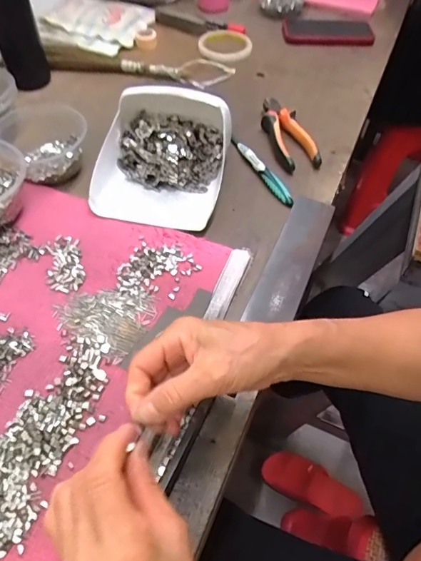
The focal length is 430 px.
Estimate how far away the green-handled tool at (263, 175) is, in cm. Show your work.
Opposite edges: (232, 136), (290, 207)
Physical size parallel to the image plane ≈ 12.2 cm
Size in the image = √((290 - 232)² + (207 - 136)²) = 92 px
Distance = focal length × physical size / size in the image = 430 × 12.2 / 92 = 57.0 cm
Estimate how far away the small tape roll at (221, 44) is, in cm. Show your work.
Opposite edges: (198, 41), (252, 50)
Physical size parallel to the image plane ≈ 10.0 cm
Size in the image = √((252 - 198)² + (50 - 41)²) = 55 px
Distance = focal length × physical size / size in the image = 430 × 10.0 / 55 = 78.2 cm
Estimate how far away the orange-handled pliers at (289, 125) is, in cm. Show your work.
Opposite edges: (270, 98), (315, 169)
Physical size parallel to the image plane ≈ 12.0 cm
Size in the image = √((315 - 270)² + (169 - 98)²) = 84 px
Distance = focal length × physical size / size in the image = 430 × 12.0 / 84 = 61.4 cm
